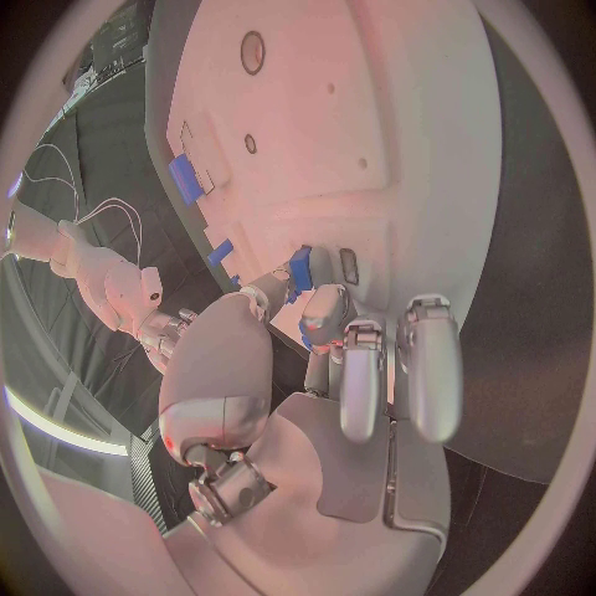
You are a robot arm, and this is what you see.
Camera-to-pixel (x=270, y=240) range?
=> It's about 168 mm away.
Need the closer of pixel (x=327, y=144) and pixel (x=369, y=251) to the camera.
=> Looks like pixel (x=327, y=144).
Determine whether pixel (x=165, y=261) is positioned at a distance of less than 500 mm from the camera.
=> no
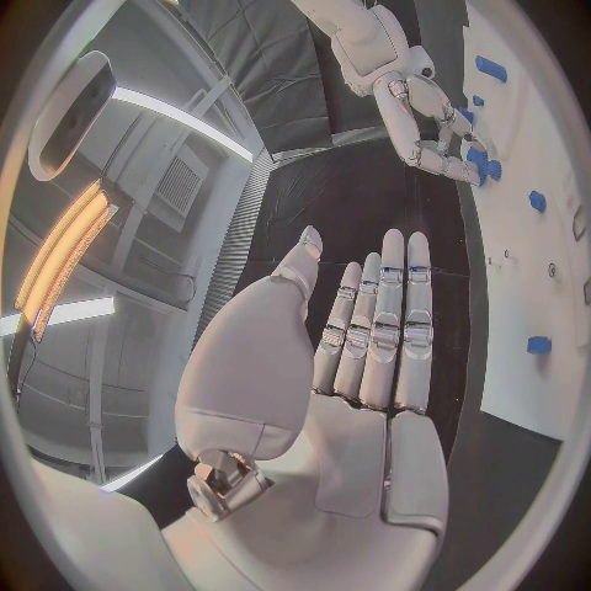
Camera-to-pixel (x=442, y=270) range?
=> It's about 521 mm away.
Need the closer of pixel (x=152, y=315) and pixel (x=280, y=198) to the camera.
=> Looks like pixel (x=280, y=198).
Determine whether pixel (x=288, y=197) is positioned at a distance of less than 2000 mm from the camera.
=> yes
